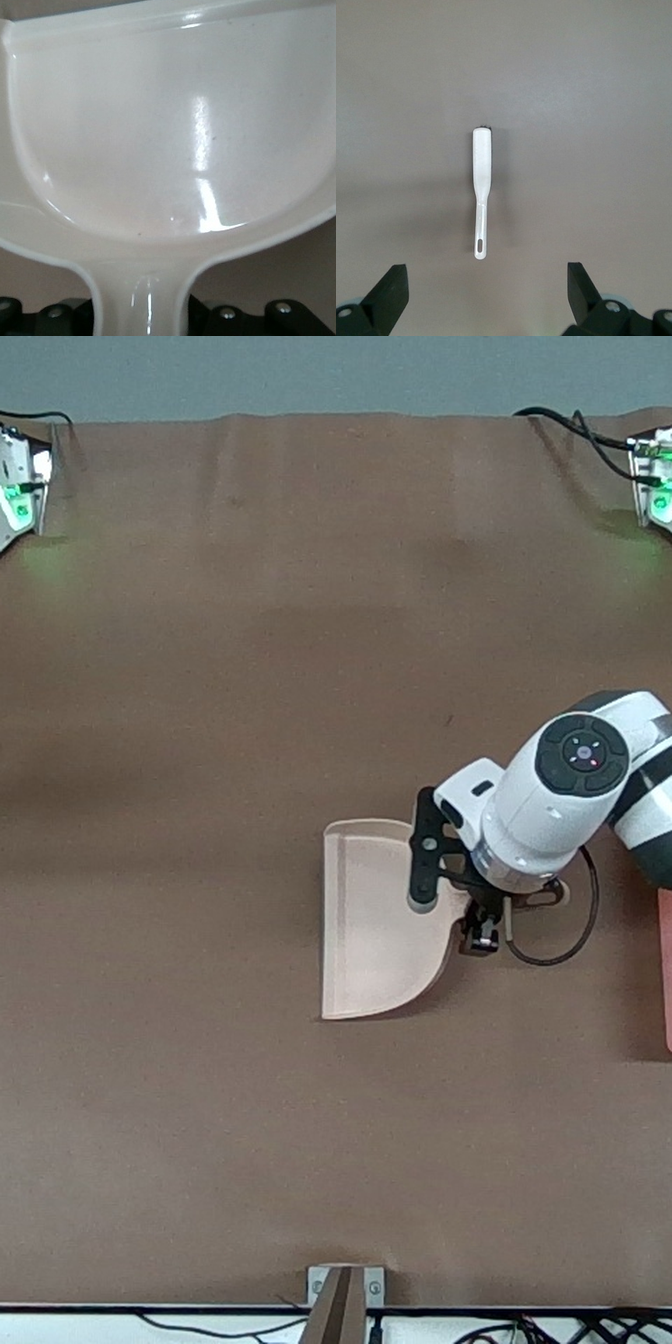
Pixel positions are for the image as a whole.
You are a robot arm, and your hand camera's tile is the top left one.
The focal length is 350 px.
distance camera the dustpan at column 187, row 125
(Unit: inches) 7.1 in.
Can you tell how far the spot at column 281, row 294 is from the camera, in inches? 8.6 in.
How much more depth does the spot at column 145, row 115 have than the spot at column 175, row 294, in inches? 2.8 in.
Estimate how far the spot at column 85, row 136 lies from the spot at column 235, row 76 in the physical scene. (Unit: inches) 3.4 in.
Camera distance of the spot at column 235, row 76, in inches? 7.1 in.
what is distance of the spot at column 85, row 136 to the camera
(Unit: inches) 7.5 in.
